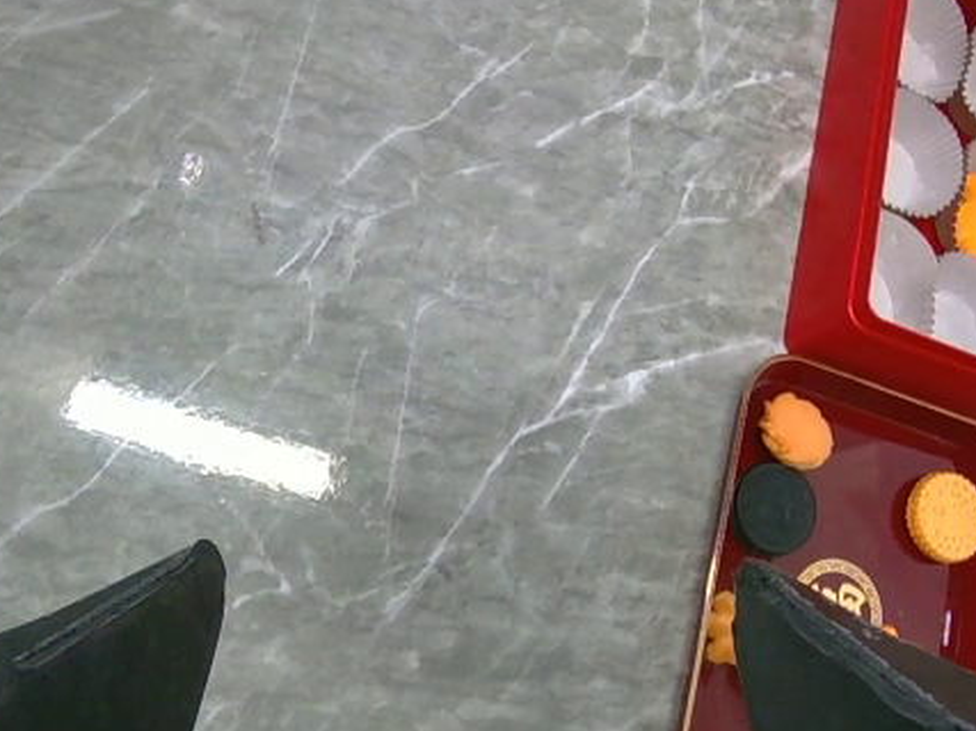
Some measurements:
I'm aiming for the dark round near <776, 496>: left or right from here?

Right.

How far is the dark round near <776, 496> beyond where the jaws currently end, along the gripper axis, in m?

0.190 m.

